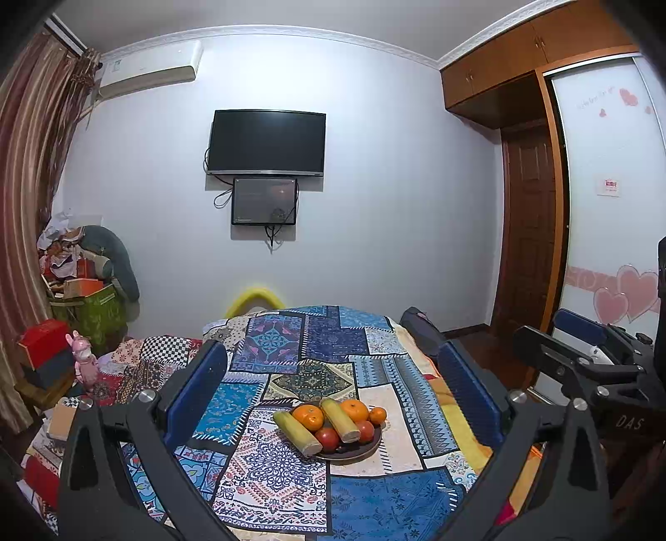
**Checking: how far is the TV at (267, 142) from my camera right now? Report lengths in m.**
1.39 m.

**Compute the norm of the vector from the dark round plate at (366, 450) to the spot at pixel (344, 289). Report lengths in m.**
1.40 m.

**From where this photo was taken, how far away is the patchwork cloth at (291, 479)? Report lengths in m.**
0.30 m.

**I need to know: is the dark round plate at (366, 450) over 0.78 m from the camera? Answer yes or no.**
No.

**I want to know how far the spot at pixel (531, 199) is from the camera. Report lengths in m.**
1.65 m.

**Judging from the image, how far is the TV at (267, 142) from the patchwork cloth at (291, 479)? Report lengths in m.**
1.59 m.

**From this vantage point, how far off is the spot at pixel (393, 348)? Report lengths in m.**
0.79 m.

